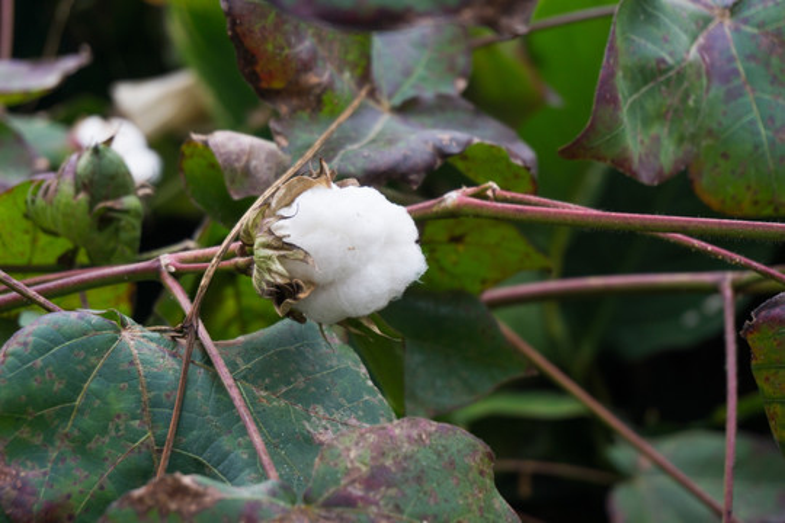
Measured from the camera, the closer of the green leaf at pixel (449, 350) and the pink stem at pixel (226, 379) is the pink stem.
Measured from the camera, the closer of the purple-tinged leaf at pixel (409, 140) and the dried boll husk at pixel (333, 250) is the dried boll husk.
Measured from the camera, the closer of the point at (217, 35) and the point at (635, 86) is the point at (635, 86).
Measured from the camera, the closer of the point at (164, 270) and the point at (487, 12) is the point at (487, 12).
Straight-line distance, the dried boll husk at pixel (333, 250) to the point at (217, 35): 0.39 metres.
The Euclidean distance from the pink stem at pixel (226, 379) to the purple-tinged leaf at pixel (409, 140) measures 0.13 metres.
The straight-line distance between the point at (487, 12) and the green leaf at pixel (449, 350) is 0.20 metres.
